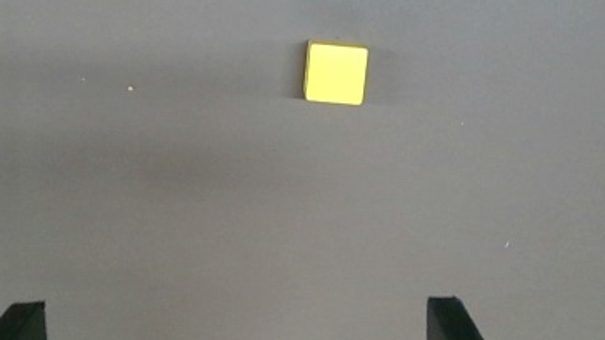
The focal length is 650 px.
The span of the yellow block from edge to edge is 5 cm.
